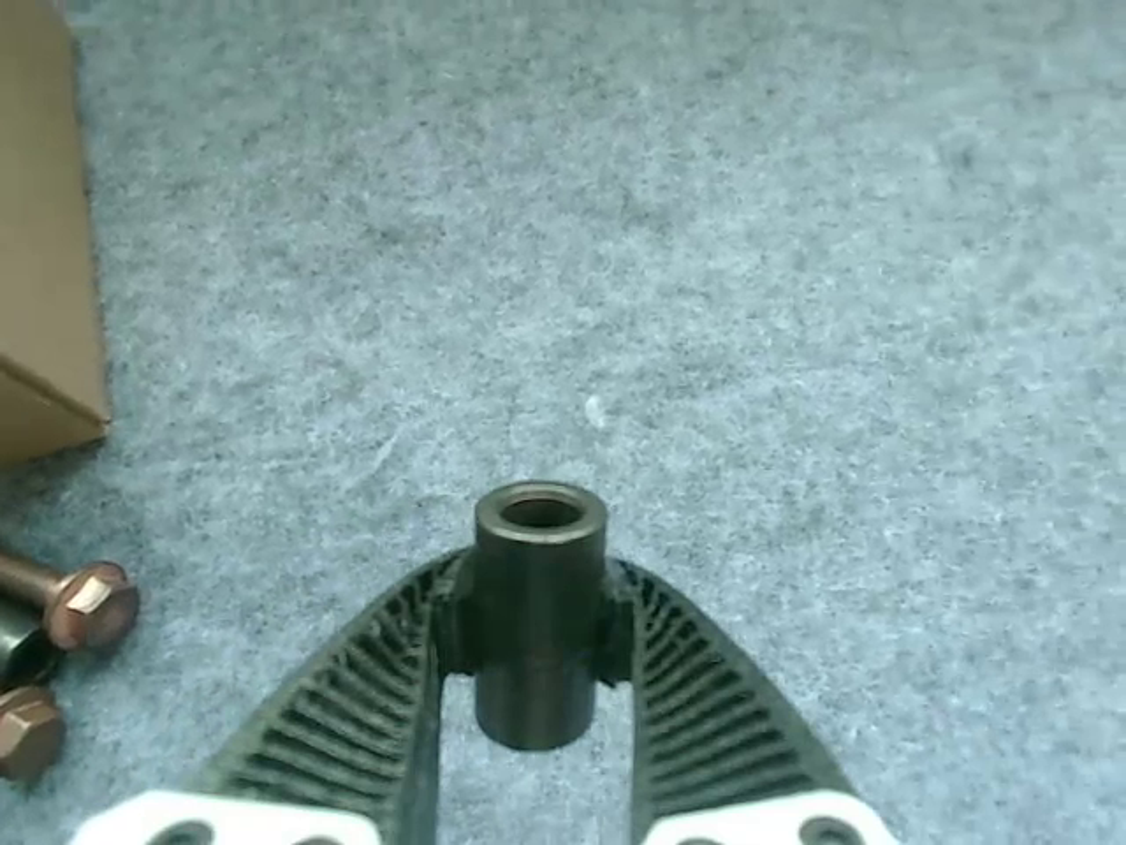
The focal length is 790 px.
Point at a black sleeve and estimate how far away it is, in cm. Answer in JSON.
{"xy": [537, 548], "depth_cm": 10.3}
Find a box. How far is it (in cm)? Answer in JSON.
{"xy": [36, 231], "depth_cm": 19.8}
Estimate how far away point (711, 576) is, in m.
0.19
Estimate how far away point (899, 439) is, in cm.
19.8
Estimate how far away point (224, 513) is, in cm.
19.8
